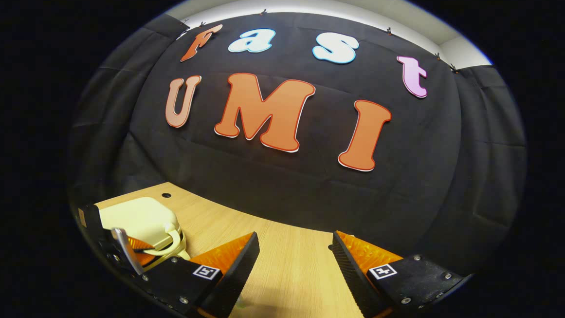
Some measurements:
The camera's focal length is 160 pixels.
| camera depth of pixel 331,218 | 60 centimeters |
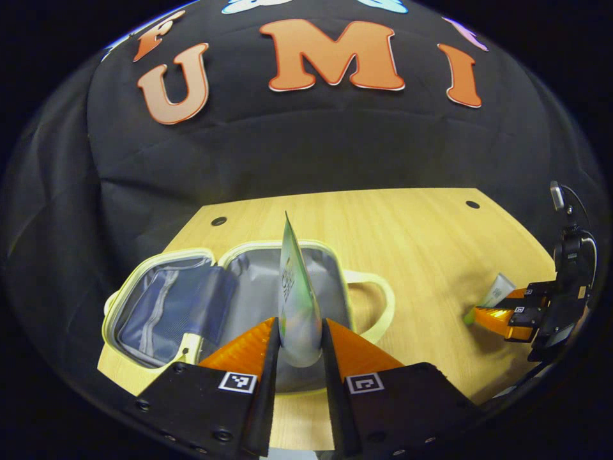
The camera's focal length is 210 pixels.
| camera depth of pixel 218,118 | 47 centimeters |
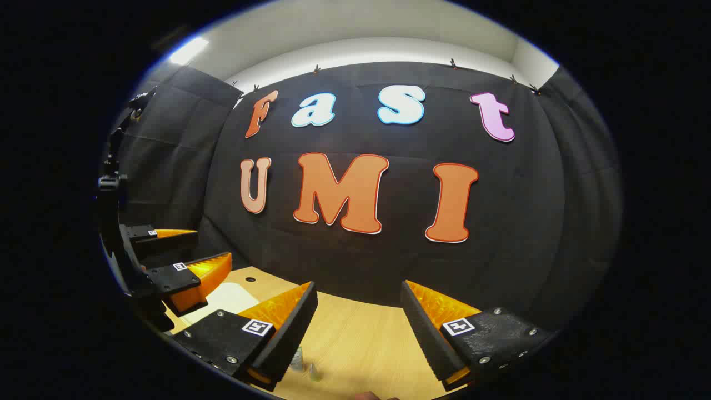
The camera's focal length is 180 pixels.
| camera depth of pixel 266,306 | 9 centimeters |
